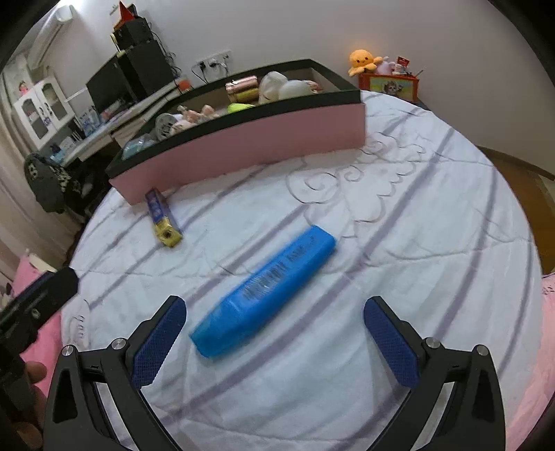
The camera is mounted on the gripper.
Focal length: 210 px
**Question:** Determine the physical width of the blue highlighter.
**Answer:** 2.5 centimeters

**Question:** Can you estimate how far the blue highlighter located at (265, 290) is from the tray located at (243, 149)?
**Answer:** 13.2 centimeters

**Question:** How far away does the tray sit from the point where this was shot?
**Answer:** 18.3 centimeters

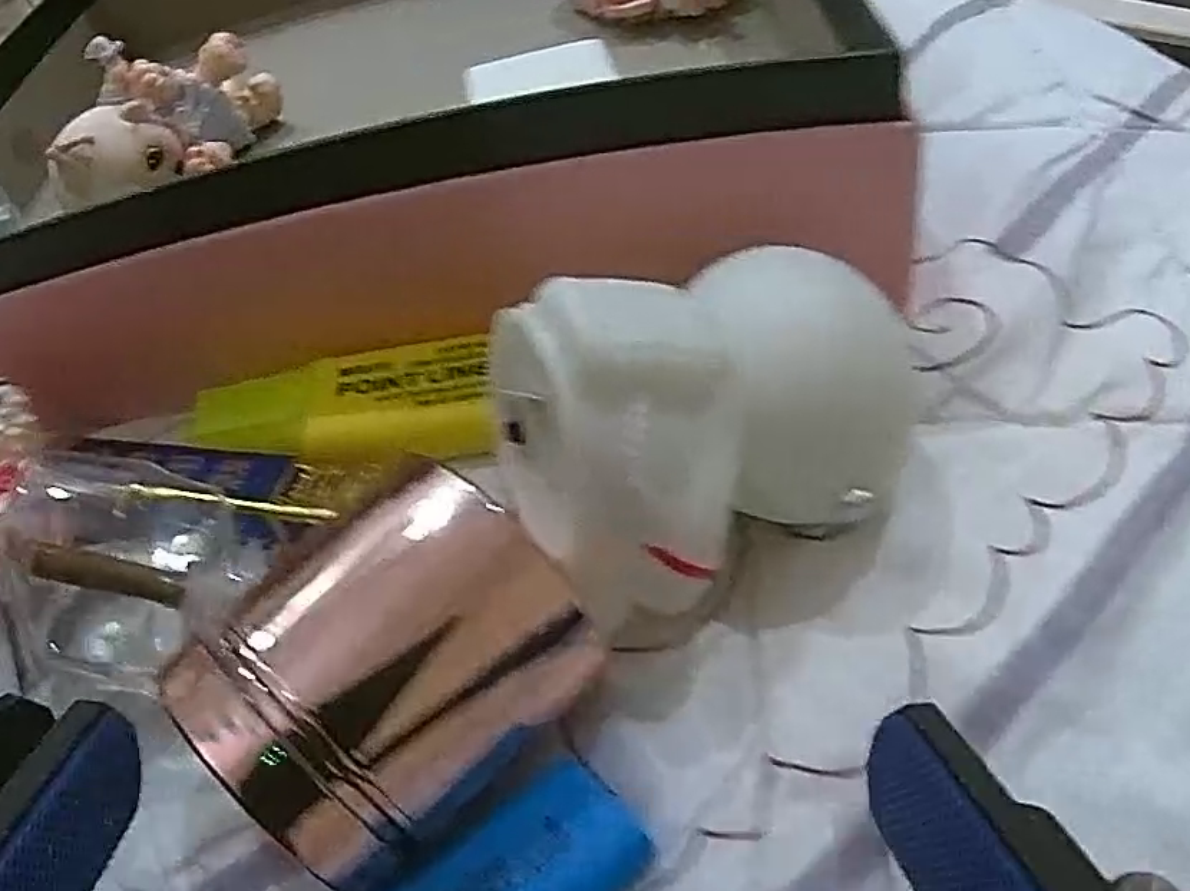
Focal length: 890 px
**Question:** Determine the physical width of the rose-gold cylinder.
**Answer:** 5.0 centimeters

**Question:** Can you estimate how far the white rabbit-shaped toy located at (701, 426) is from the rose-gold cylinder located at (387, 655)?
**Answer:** 5.1 centimeters

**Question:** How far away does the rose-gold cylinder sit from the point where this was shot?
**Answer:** 10.9 centimeters

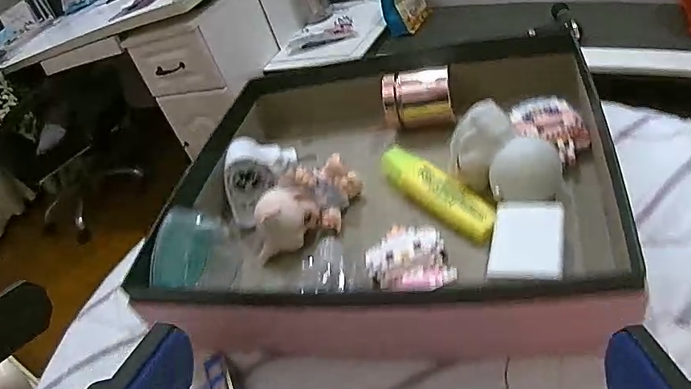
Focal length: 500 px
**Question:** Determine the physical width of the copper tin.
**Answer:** 4.9 centimeters

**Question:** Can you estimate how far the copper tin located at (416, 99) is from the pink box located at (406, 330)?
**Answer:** 19.1 centimeters

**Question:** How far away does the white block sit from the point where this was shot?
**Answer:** 25.1 centimeters

